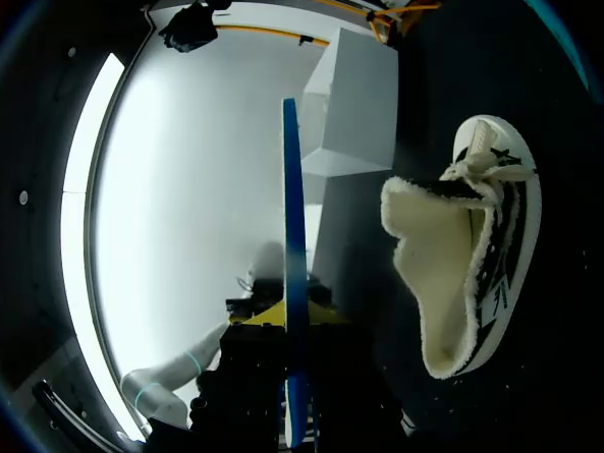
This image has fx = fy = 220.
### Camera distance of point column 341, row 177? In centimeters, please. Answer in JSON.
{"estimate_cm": 60.2}

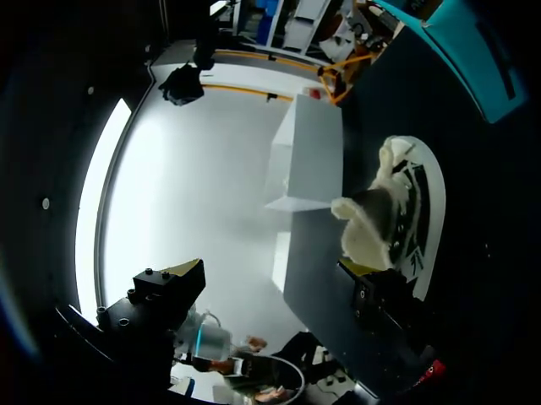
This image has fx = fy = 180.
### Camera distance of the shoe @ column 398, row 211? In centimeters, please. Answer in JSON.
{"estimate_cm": 14.7}

